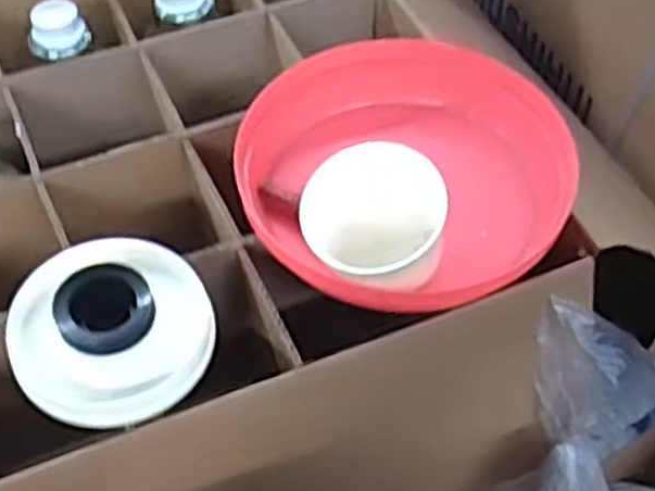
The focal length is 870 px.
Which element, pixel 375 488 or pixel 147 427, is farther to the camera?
pixel 375 488

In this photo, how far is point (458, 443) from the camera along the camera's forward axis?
63.0 centimetres

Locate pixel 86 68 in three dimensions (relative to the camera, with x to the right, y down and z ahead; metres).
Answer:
(-0.208, -0.151, 0.768)

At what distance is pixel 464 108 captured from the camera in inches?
26.07

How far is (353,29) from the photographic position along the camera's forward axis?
2.708 ft

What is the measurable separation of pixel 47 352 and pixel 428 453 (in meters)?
0.274

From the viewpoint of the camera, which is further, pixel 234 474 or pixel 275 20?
pixel 275 20

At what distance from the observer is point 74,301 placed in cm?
53.3

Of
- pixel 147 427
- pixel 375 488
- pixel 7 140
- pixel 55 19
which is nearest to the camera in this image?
pixel 147 427

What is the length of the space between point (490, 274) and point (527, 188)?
0.260 feet

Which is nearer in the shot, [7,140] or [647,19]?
[7,140]

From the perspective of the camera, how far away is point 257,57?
795 millimetres

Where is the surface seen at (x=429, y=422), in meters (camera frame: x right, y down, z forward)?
(0.073, 0.126, 0.613)

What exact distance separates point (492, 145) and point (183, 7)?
31.6 centimetres

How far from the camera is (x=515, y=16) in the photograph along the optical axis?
1018 mm

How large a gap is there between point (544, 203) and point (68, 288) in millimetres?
326

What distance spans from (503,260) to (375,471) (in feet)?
0.571

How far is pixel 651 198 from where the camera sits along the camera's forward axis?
85.0 cm

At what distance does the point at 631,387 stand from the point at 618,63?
1.201ft

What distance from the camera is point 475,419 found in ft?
2.063

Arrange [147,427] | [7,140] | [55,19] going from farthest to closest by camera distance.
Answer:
[55,19] → [7,140] → [147,427]

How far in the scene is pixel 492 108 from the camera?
658 mm

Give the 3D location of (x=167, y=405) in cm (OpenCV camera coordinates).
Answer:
(-9.9, 9.9, 53.2)
